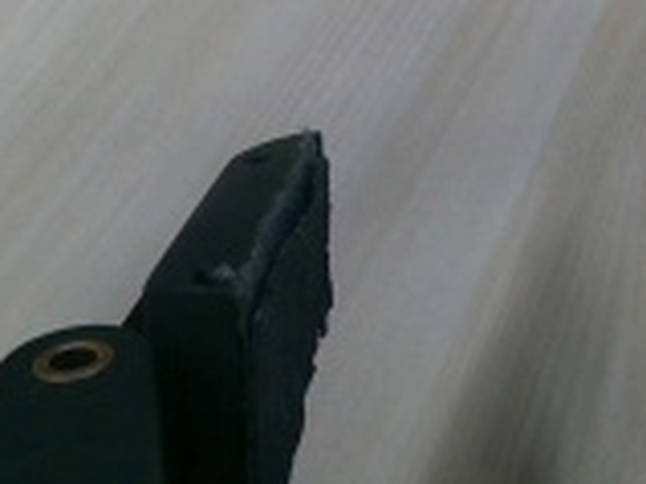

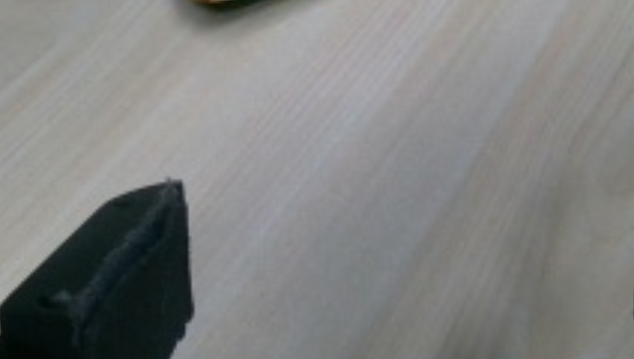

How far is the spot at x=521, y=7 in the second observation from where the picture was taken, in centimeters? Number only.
19.3
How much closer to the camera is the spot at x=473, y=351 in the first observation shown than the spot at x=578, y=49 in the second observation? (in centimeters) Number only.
2.7
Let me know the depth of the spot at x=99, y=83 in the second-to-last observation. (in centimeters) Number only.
18.8
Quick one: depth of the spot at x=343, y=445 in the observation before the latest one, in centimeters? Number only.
15.0
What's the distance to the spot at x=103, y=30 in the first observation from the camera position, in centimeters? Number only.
19.5
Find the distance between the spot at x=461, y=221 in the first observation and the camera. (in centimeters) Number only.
16.8
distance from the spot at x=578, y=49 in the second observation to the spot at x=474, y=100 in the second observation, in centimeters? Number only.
3.7
